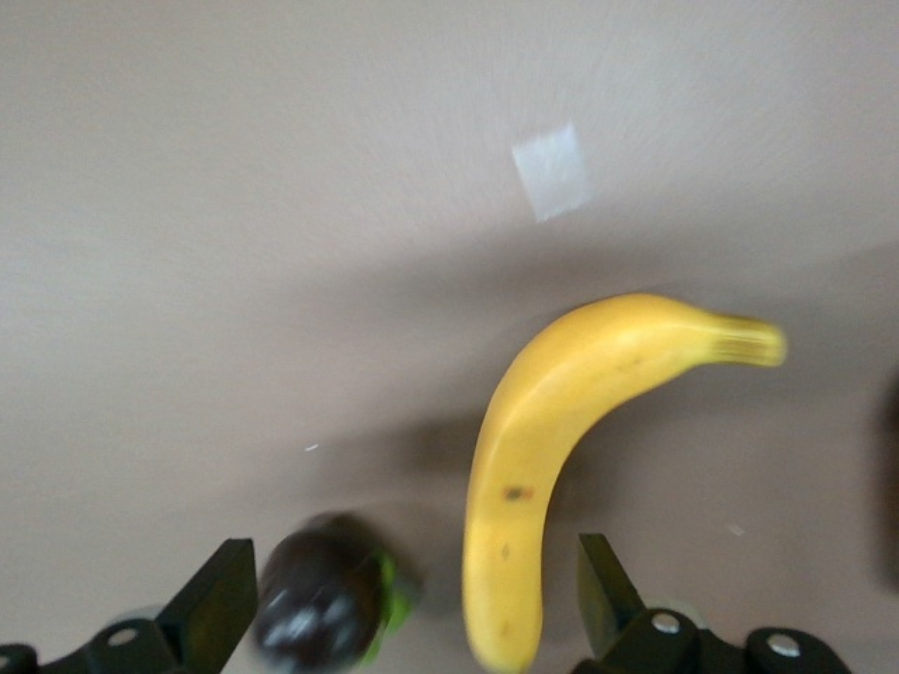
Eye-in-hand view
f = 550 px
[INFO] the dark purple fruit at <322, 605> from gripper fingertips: 8.5 cm
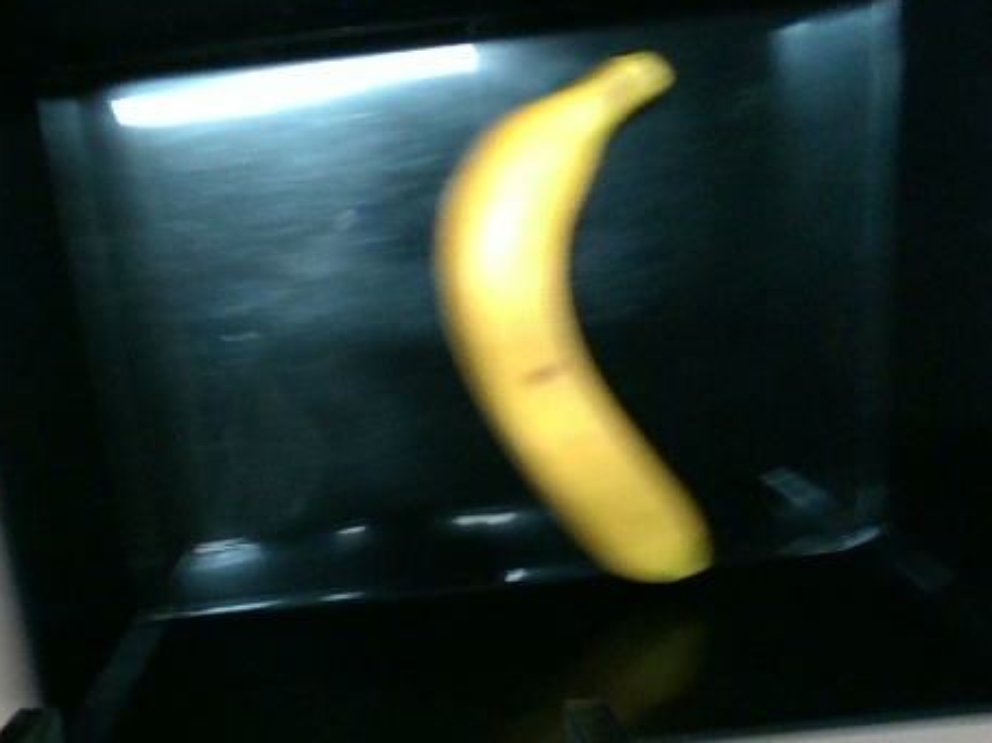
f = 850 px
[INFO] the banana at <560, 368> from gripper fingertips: 16.2 cm
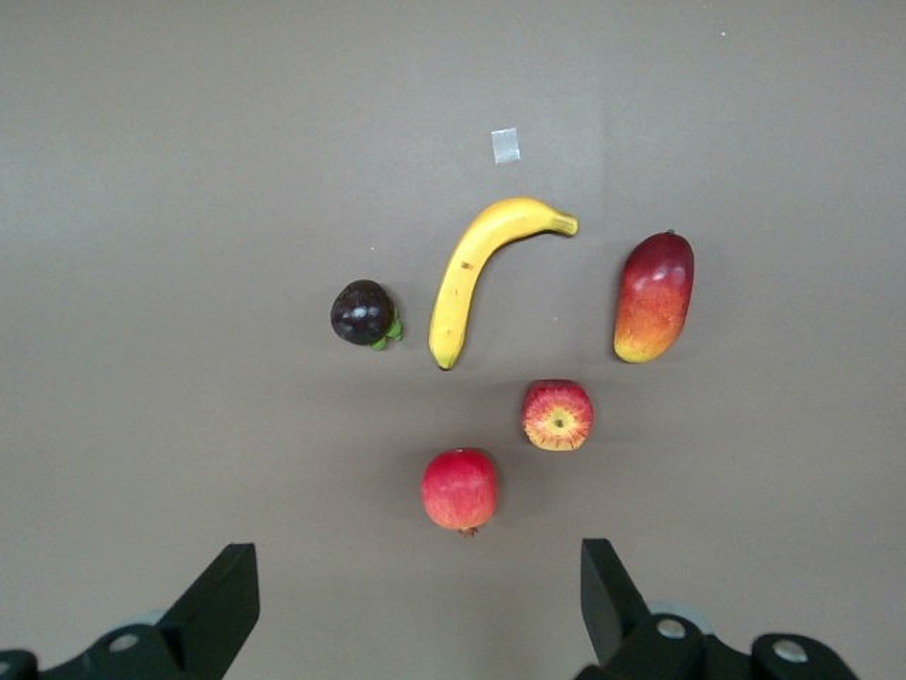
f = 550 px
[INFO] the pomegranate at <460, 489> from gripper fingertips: 35.9 cm
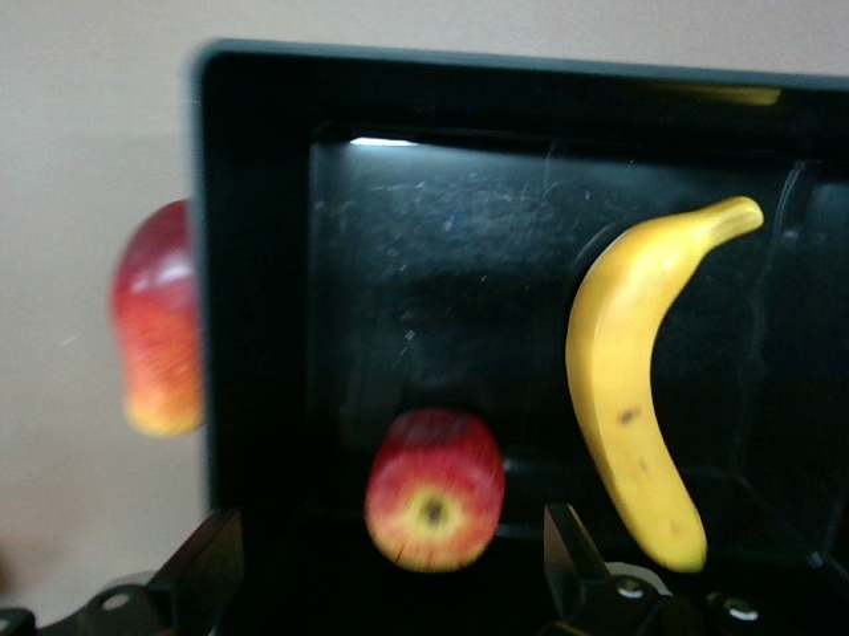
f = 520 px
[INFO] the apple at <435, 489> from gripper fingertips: 6.1 cm
